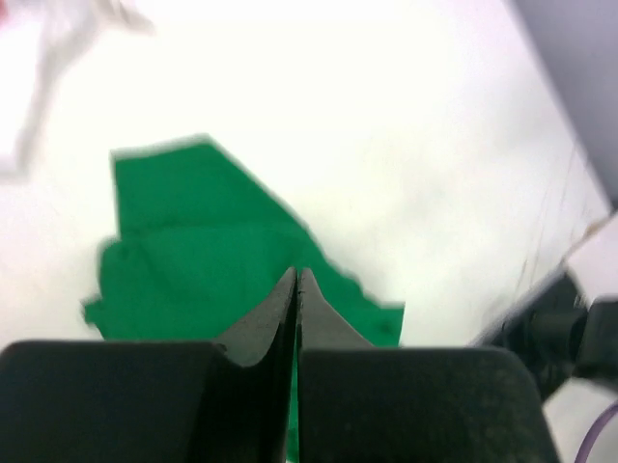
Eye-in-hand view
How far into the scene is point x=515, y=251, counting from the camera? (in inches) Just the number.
18.9
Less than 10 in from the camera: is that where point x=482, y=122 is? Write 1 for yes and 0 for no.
0
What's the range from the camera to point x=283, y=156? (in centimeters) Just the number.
38.5
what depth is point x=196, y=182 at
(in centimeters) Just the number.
34.5
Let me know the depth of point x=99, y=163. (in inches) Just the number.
12.7
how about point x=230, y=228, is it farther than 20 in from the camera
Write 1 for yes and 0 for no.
0
